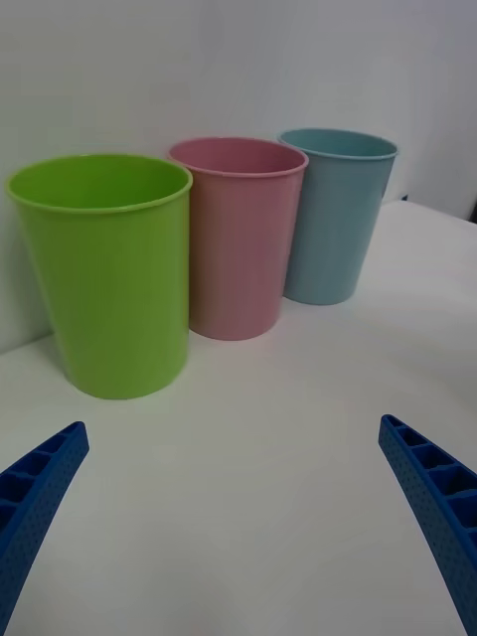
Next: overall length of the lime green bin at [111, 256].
~264 millimeters
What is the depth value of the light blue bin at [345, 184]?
~488 millimeters
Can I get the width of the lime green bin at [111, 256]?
~140 millimeters
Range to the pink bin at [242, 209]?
~412 millimeters
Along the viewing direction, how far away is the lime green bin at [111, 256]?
~327 millimeters
